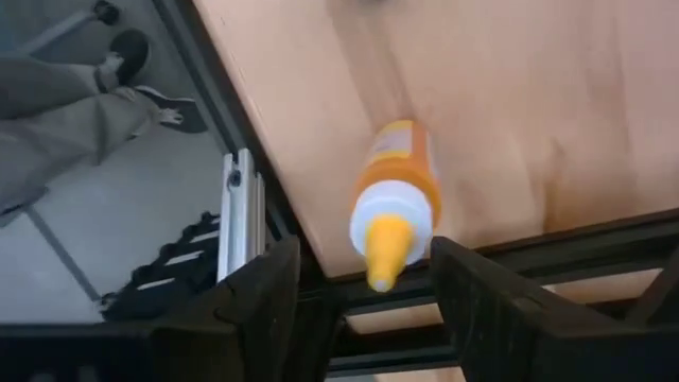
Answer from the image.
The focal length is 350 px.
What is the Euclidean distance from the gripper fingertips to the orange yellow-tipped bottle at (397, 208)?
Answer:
Close to 1.6 centimeters.
